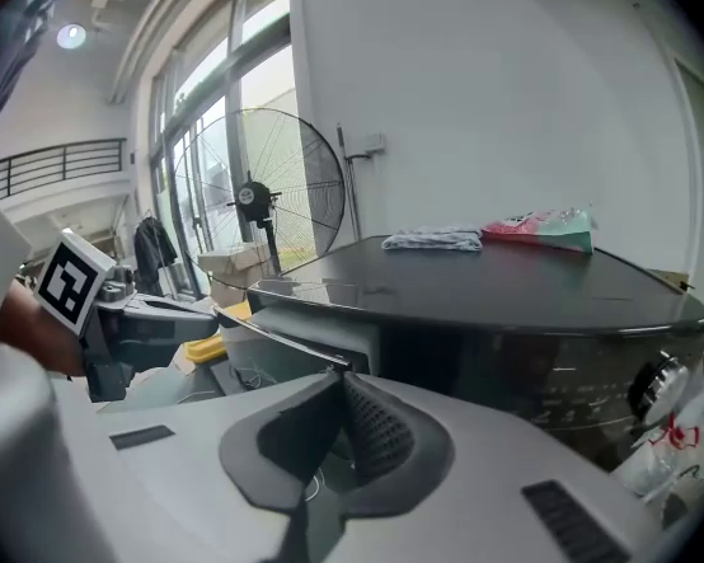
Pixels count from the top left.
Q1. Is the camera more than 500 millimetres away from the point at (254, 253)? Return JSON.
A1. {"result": true}

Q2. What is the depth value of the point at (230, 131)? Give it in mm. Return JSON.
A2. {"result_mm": 1320}

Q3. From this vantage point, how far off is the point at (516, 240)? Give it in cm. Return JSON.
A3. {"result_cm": 31.0}

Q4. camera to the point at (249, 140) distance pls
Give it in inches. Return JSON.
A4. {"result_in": 52.0}

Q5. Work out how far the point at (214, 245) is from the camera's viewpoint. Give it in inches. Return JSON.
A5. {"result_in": 76.1}

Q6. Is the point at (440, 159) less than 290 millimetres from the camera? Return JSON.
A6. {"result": false}

